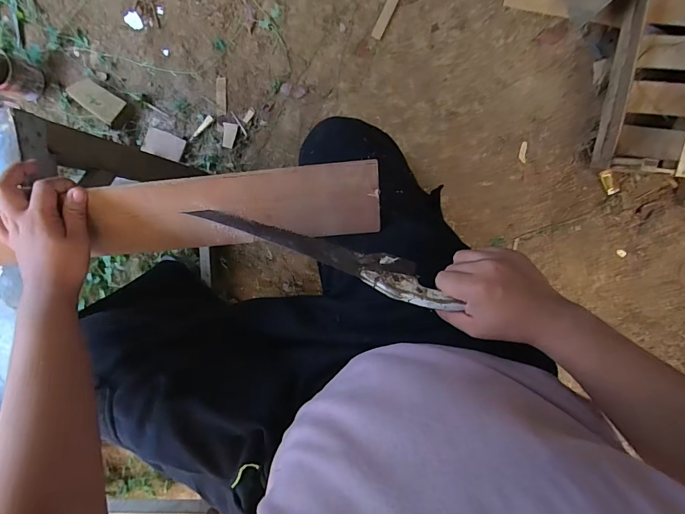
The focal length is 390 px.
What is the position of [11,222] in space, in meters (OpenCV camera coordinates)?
(-0.377, -0.040, 0.433)

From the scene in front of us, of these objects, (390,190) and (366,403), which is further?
(390,190)

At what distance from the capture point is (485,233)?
3.277 ft

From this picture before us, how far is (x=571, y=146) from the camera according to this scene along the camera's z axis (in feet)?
3.159

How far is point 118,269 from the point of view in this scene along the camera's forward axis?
1080 mm

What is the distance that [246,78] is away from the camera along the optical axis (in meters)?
1.034

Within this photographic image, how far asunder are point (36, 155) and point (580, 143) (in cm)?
110.4

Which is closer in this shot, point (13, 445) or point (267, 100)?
point (13, 445)

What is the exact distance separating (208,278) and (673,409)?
960 mm

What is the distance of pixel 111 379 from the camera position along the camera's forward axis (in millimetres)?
478

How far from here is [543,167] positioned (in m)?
0.971

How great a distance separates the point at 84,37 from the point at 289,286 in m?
0.896

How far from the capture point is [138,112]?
1061 mm

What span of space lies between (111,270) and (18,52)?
0.662 meters

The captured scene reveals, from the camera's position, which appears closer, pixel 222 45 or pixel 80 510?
pixel 80 510

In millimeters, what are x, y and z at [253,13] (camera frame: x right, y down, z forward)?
(-235, -637, 1014)

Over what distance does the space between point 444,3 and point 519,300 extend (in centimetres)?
87.8

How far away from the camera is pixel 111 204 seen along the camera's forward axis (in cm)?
46.4

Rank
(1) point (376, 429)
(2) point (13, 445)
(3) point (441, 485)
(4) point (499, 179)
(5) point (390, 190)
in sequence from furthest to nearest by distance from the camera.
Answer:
(4) point (499, 179), (5) point (390, 190), (2) point (13, 445), (1) point (376, 429), (3) point (441, 485)

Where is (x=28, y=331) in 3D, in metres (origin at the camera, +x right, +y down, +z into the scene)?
(-0.334, 0.079, 0.405)

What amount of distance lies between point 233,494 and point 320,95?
0.899 metres

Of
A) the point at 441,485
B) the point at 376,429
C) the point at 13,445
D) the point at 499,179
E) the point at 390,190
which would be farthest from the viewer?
the point at 499,179

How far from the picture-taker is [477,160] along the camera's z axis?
0.987 m
